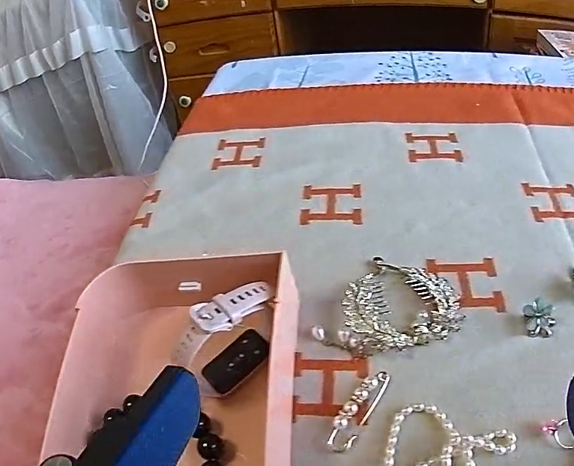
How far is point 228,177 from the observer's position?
15.60 inches

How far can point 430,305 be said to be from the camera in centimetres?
26.9

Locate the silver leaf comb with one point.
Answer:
(402, 310)

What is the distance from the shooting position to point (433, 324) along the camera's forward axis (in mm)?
255

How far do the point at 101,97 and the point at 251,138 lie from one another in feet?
2.94

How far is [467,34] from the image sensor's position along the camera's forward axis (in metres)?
0.95

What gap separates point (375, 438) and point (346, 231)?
15.1cm

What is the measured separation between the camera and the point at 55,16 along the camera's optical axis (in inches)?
39.06

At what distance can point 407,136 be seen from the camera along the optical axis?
0.39 meters

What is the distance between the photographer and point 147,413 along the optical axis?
0.301 feet

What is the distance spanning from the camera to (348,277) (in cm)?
30.0

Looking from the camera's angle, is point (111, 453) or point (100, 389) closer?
point (111, 453)

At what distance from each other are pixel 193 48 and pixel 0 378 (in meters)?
0.92

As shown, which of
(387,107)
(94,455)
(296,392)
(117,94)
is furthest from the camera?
(117,94)

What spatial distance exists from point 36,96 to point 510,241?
134.1cm

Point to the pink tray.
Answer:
[276, 456]

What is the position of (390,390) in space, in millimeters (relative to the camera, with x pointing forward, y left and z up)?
(239, -55, -87)

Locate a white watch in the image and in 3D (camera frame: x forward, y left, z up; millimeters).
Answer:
(236,363), at (258, 31, -74)

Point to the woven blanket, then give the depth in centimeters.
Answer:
(567,156), 34.2 centimeters

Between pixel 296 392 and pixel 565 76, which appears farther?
pixel 565 76

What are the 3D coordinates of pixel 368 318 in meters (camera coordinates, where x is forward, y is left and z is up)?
(0.266, -0.047, -0.050)
